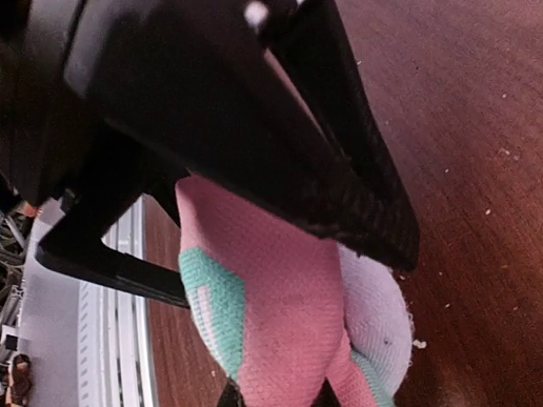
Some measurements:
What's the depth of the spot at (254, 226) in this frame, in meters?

Roughly 0.086 meters

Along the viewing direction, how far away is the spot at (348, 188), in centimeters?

Roughly 5.6 centimeters

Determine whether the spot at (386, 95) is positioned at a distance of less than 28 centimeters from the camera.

Yes

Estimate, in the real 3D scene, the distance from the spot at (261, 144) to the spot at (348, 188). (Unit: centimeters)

Roughly 1.9 centimeters

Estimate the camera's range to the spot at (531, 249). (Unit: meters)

Roughly 0.086 meters

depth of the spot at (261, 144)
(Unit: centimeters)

Roughly 4.3 centimeters

